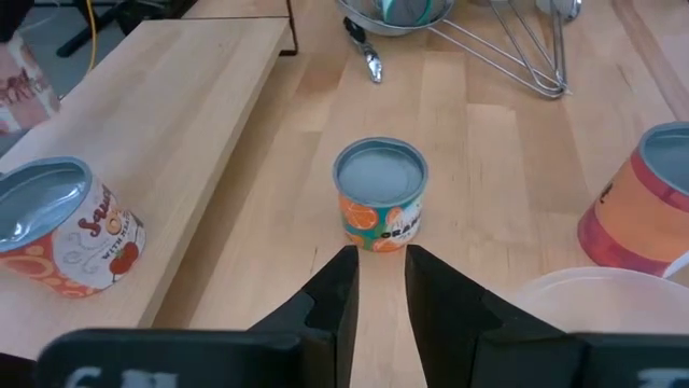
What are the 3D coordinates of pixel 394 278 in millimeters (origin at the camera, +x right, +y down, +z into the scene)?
(34, 58, 250)

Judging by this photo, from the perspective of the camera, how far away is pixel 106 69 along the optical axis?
1.236ft

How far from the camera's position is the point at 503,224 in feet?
0.892

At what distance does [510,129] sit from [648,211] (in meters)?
0.159

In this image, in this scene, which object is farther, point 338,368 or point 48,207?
point 48,207

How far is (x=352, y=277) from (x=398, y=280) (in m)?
0.176

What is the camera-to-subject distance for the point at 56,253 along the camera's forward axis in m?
0.178

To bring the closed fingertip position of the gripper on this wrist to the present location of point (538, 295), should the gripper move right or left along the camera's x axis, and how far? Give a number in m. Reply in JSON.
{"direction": "right", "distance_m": 0.095}

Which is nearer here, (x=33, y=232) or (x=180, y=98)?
(x=33, y=232)

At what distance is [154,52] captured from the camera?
0.393m

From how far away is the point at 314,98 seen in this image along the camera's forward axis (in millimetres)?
390

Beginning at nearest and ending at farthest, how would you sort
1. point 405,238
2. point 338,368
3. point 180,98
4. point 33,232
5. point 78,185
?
point 338,368, point 33,232, point 78,185, point 405,238, point 180,98

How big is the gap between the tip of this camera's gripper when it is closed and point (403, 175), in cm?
13.9

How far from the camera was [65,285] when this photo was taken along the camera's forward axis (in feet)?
0.639

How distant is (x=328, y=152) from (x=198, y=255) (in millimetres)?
147

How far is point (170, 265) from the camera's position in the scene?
22.2 cm

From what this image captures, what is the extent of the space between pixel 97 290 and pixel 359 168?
0.594 feet

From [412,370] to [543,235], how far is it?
0.142 m

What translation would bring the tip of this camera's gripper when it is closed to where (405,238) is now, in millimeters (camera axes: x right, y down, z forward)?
(32, 11, 144)

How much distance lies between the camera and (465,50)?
0.429 meters

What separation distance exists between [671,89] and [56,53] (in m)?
3.205

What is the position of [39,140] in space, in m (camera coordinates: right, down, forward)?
(-0.276, -0.051, 0.309)

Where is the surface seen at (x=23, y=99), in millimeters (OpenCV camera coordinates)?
(-226, -68, 240)

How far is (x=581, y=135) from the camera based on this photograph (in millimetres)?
326

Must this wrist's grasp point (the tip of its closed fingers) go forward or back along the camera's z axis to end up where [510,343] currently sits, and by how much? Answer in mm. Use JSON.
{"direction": "back", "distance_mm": 61}

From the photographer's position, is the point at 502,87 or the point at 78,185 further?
the point at 502,87

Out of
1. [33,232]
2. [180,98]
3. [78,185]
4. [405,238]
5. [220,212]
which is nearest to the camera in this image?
[33,232]
